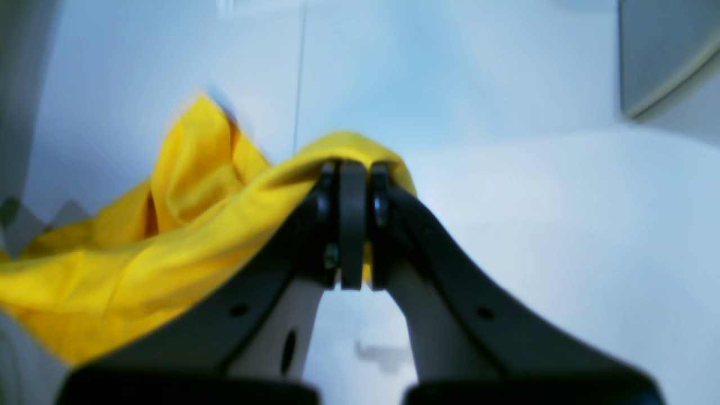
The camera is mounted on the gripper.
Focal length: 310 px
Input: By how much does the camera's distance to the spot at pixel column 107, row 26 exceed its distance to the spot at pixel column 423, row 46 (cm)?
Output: 11.3
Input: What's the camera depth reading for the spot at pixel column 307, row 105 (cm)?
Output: 32.7
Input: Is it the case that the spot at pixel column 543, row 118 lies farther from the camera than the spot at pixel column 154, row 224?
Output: No
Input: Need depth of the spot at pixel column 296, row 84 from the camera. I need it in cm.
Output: 33.3
